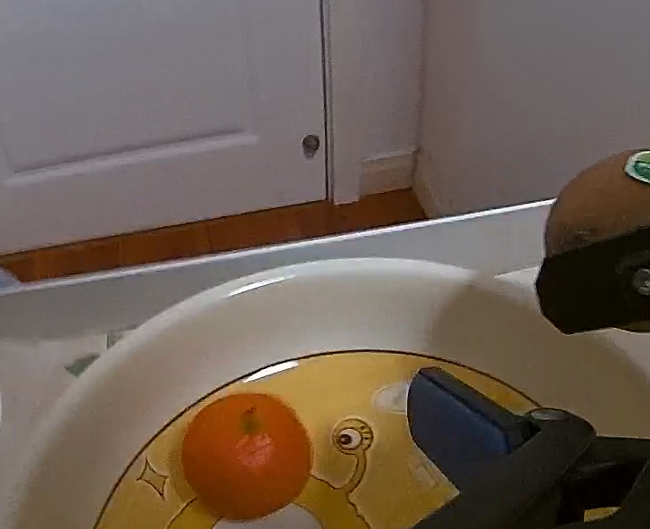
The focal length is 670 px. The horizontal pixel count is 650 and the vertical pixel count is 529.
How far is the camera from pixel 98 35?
1.016 m

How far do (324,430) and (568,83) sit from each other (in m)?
0.679

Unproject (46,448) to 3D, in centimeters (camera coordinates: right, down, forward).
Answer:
(-7.6, 5.3, 17.1)

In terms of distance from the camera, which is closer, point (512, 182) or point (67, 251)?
point (512, 182)

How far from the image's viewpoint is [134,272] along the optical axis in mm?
214

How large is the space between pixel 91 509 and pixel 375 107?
1172 millimetres

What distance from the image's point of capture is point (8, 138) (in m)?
1.109

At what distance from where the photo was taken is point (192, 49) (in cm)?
108.3

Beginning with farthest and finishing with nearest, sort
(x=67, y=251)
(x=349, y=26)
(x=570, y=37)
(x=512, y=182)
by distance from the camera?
(x=67, y=251), (x=349, y=26), (x=512, y=182), (x=570, y=37)

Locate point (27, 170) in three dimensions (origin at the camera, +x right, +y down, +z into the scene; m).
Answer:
(-0.564, -0.178, 1.171)

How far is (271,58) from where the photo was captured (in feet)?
3.724

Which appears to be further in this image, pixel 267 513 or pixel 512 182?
pixel 512 182

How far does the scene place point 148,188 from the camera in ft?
4.183

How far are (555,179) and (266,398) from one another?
29.29 inches

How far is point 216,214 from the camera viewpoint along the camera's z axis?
1.371 m

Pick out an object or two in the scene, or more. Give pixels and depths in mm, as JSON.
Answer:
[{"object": "bowl", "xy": [106, 385], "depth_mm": 189}]

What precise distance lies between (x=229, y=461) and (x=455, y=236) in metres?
0.114

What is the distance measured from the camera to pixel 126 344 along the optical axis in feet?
0.640
